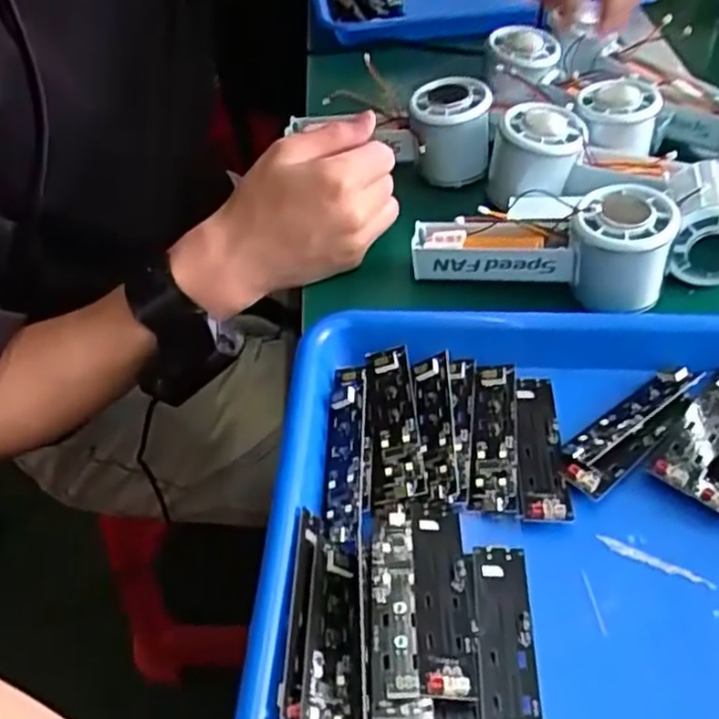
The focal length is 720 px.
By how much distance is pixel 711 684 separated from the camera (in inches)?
11.66

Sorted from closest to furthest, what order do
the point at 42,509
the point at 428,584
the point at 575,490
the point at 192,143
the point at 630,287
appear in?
the point at 428,584 → the point at 575,490 → the point at 630,287 → the point at 192,143 → the point at 42,509

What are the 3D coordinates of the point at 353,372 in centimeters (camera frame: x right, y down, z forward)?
(-0.3, 0.7, 40.2)

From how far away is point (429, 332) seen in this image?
40.5cm

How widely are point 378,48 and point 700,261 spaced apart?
40.1 cm

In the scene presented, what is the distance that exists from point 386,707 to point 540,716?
61 mm

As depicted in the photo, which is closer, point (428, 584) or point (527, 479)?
point (428, 584)

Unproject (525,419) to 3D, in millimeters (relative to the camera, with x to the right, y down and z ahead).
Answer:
(88, 32, 382)

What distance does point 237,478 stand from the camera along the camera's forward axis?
0.593m

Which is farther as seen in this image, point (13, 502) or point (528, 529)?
point (13, 502)

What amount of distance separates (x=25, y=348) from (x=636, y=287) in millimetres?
374

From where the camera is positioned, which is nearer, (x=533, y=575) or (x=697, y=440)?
(x=533, y=575)

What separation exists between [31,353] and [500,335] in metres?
0.290

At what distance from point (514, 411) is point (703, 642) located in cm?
13.7

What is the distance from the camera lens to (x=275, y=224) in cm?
44.2

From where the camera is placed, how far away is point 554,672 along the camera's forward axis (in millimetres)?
294

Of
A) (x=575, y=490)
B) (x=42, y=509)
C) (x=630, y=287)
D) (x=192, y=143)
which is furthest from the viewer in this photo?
(x=42, y=509)

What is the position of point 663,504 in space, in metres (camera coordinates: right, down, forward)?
(0.147, 0.070, 0.348)

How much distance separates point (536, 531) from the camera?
337 millimetres

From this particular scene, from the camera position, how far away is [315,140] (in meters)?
0.452

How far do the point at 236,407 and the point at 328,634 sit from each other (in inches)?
13.12

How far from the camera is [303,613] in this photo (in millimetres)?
300

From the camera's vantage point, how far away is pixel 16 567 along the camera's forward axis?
3.766 ft
